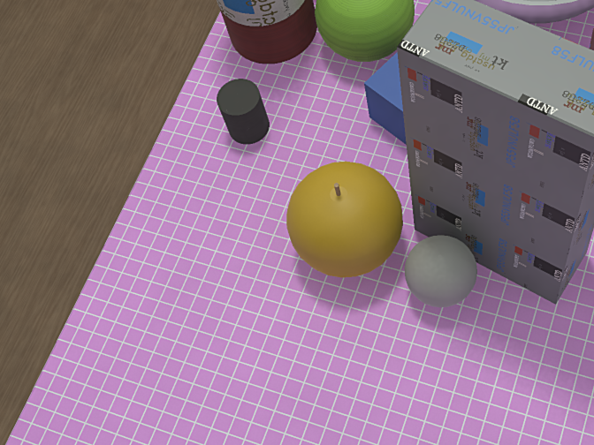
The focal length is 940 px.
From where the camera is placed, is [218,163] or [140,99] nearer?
[218,163]

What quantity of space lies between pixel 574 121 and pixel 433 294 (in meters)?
0.161

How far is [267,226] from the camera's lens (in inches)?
22.45

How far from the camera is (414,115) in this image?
1.436 feet

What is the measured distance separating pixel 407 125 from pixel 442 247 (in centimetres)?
8.4

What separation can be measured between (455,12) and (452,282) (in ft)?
0.517

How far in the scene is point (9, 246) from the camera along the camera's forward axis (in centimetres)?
131.6

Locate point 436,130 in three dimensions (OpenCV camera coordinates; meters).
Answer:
(0.065, -0.043, 0.437)

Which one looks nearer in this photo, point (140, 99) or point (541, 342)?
point (541, 342)

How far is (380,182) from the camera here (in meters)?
0.514

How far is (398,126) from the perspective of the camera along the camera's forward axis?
0.569 meters

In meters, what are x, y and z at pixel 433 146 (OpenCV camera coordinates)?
(0.066, -0.037, 0.451)

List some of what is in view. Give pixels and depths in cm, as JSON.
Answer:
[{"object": "cylinder", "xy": [243, 111], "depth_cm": 56.9}, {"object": "ball", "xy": [440, 271], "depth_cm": 49.9}, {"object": "box", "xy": [509, 139], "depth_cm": 40.4}]

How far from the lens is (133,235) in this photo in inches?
22.90

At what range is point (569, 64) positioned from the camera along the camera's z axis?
38.0 centimetres

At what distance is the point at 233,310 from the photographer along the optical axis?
21.62 inches

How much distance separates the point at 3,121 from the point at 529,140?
115.6 centimetres
